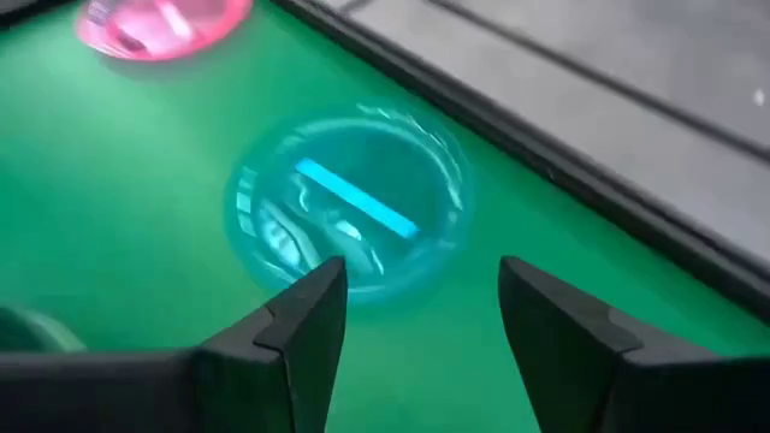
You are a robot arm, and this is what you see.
right of the claw: the small blue translucent plate at pixel (355, 217)? Write 1 for yes and 0 for no.
Answer:
0
how far forward must the claw go to be level with the small blue translucent plate at pixel (355, 217)
Measure in m. Tell me briefly.
Answer:
Roughly 0.142 metres.
